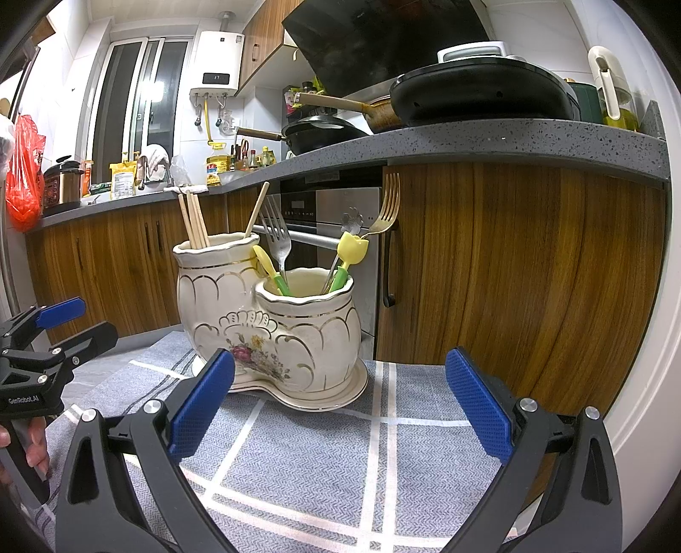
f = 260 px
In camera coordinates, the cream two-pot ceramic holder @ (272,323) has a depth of 19.0 centimeters.
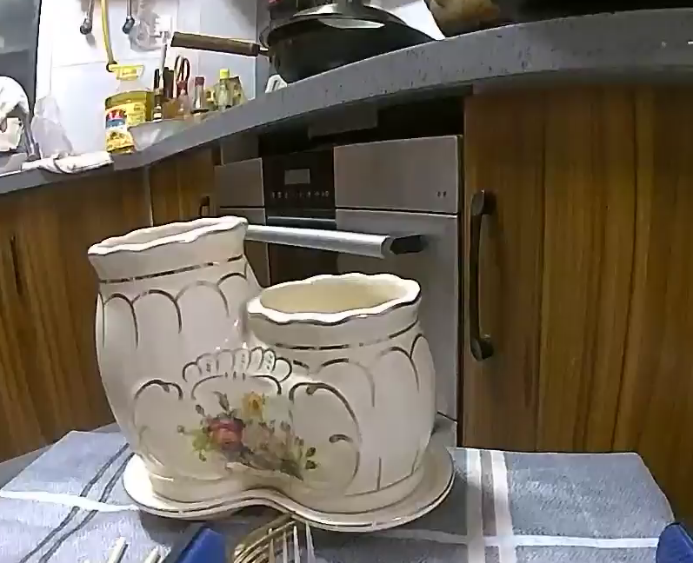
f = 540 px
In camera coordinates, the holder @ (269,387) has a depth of 22.5 centimeters.
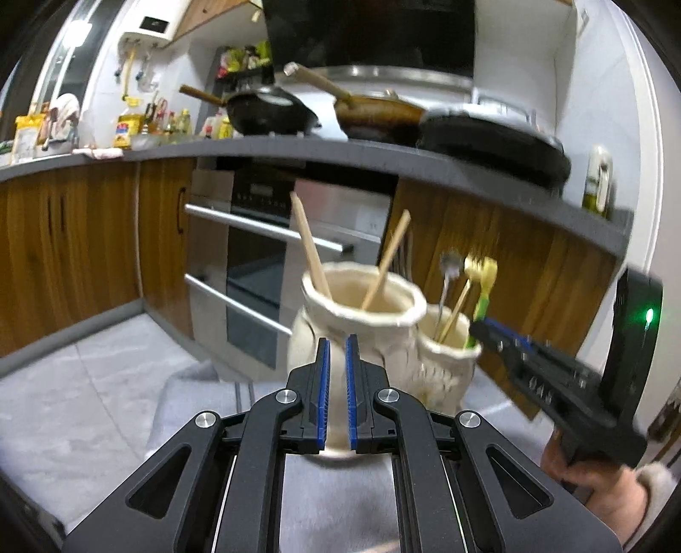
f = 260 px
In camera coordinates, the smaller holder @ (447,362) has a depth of 18.6 centimeters.
